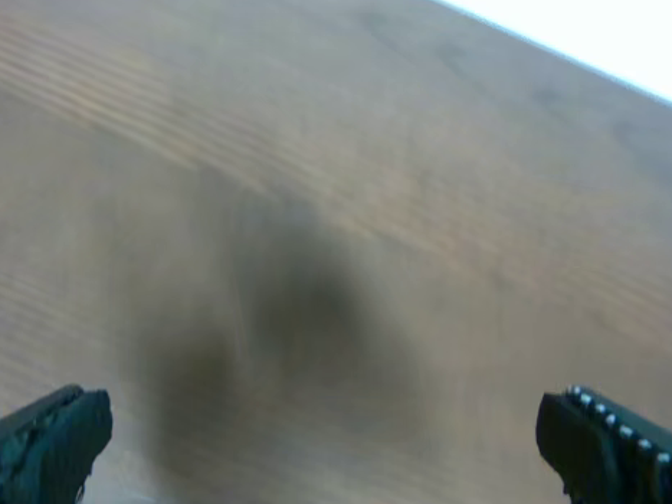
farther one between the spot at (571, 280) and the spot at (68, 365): the spot at (571, 280)
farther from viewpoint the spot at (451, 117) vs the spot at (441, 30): the spot at (441, 30)
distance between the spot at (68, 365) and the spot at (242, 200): 14.1 cm
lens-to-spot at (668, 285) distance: 38.6 cm
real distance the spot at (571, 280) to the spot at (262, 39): 32.0 cm
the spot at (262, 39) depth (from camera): 39.8 cm
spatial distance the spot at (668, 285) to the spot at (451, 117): 22.9 cm
